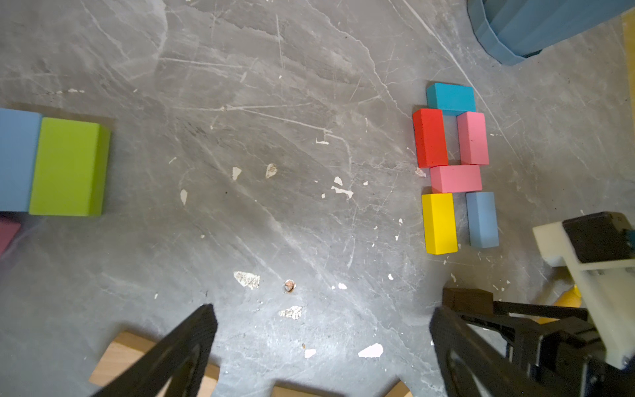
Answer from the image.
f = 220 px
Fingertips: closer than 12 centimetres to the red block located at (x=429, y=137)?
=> no
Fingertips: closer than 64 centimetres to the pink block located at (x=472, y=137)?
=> yes
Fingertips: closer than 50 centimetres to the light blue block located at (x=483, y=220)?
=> yes
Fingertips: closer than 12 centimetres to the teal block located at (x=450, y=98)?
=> no
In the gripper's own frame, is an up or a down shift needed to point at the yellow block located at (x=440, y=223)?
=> down
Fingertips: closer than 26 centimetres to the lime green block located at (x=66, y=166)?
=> yes
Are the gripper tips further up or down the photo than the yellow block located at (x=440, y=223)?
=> down
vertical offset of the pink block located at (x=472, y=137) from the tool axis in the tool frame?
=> 2.2 centimetres up
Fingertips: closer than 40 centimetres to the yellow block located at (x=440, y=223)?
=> yes
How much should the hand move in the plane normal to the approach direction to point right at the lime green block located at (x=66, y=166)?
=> 16.6 centimetres left, 3.6 centimetres up
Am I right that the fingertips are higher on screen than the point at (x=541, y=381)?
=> yes
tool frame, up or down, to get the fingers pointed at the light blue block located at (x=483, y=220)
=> down
